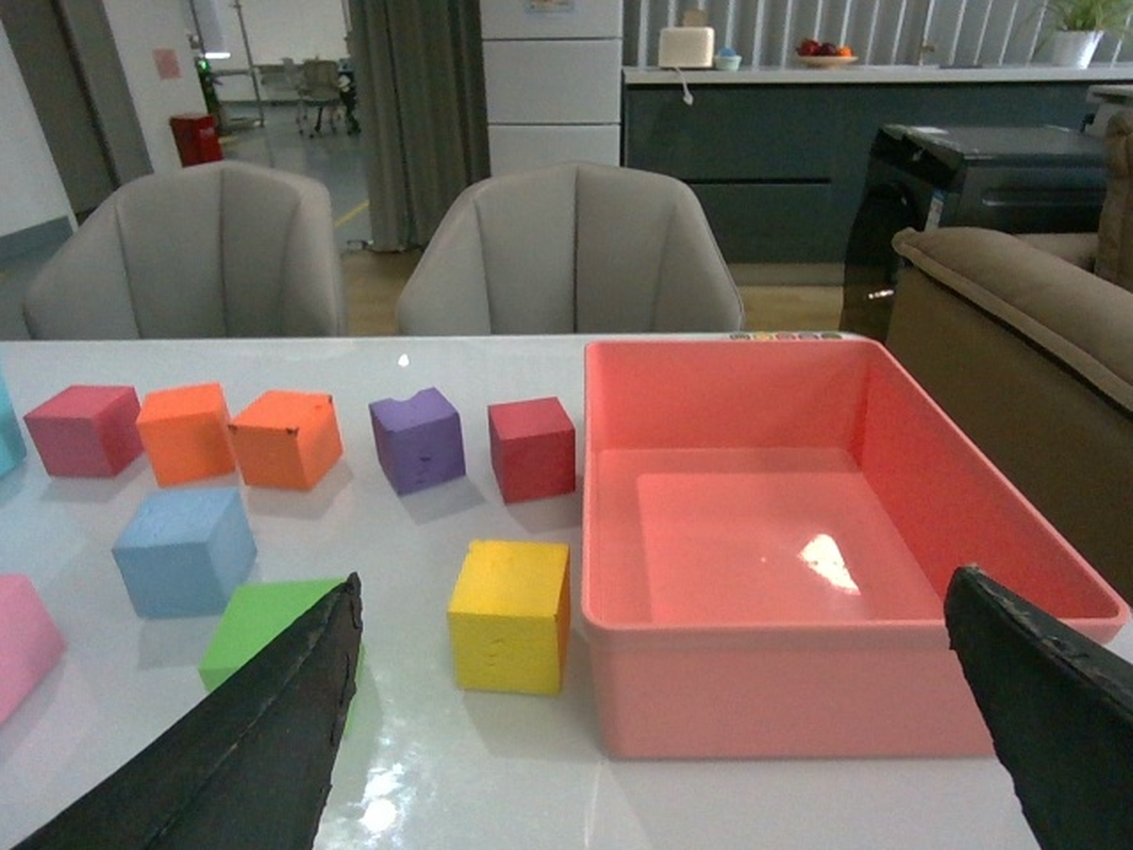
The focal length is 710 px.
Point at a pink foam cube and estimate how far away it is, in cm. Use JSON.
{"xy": [84, 432], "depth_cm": 59.0}
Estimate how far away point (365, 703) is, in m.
0.40
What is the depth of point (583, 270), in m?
1.07
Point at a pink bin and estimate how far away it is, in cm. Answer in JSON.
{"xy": [785, 500], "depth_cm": 56.4}
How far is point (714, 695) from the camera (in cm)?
33.3
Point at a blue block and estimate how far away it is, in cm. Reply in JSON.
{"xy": [186, 548], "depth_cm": 43.6}
